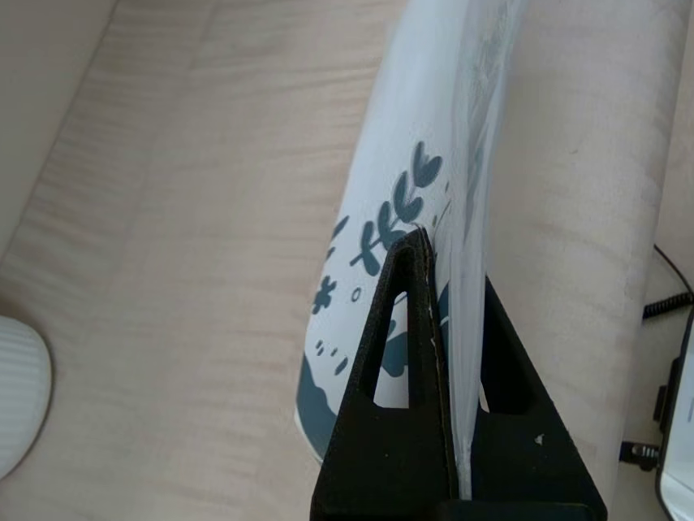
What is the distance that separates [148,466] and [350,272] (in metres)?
0.15

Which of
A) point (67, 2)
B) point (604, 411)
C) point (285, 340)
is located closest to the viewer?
point (604, 411)

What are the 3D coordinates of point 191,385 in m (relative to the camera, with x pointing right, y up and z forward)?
(-0.071, -0.058, 0.246)

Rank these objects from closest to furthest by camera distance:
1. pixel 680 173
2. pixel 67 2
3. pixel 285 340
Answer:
1. pixel 285 340
2. pixel 67 2
3. pixel 680 173

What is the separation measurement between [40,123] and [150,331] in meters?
0.18

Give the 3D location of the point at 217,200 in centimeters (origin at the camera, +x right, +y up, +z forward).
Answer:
(-6.6, 3.1, 27.6)

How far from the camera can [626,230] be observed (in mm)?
190

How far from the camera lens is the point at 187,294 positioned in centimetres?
26.4

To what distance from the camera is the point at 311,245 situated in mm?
241

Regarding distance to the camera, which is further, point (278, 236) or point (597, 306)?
point (278, 236)

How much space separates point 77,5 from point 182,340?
257mm

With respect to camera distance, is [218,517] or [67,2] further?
[67,2]

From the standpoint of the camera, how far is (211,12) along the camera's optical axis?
0.33 metres

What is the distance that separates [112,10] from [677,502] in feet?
2.37

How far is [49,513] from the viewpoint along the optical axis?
0.26 m

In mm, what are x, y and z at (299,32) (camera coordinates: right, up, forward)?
(-25, 123, 288)

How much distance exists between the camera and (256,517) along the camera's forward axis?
0.693 ft

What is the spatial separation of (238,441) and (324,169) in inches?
5.02

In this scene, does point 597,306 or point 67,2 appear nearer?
point 597,306

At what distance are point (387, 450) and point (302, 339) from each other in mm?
152

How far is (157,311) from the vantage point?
0.885 feet

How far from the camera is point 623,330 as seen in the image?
0.18m

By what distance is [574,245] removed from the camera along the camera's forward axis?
191 millimetres
